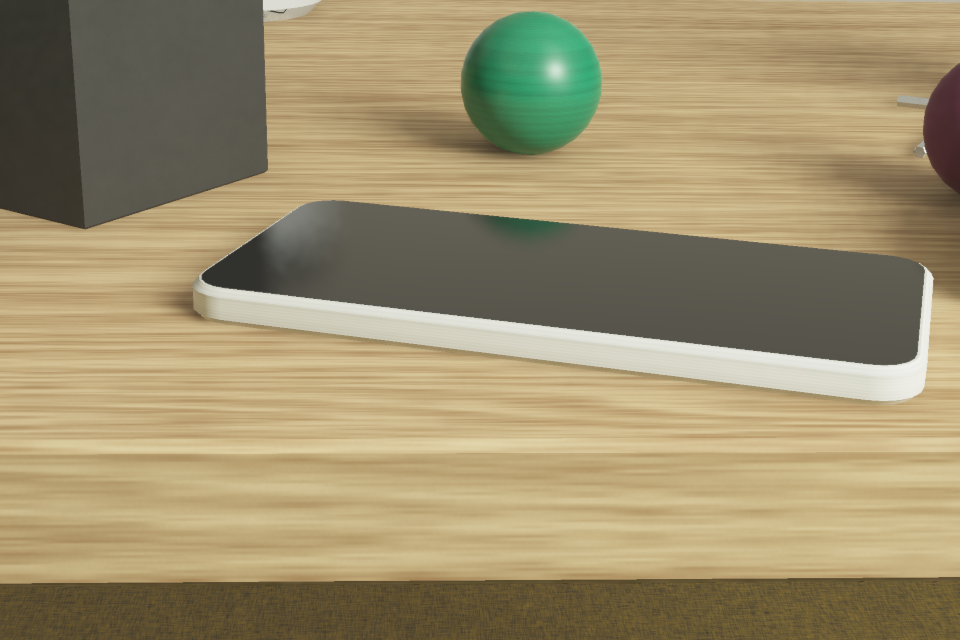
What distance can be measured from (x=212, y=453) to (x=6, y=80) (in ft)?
0.531

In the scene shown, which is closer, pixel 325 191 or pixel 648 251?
pixel 648 251

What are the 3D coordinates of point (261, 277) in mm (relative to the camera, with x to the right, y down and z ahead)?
(-47, -9, 340)

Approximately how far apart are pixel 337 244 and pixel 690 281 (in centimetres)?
8.2

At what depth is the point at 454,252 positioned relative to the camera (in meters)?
0.359

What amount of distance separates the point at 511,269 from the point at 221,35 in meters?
0.127

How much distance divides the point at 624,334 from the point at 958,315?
0.087 metres

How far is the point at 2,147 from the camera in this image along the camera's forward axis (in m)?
0.406

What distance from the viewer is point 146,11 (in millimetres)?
400

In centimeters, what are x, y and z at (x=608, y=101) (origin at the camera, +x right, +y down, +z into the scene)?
(4.5, -7.7, 55.2)

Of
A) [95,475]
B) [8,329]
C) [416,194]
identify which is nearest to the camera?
[95,475]

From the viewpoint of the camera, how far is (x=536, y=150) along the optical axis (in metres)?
0.469

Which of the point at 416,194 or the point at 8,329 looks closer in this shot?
the point at 8,329

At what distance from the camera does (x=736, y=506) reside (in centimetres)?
28.9

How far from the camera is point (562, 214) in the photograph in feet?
1.375

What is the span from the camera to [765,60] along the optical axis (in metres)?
0.629

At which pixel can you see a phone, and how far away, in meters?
(586,298), 0.331 meters

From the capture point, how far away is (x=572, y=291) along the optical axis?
1.100 feet
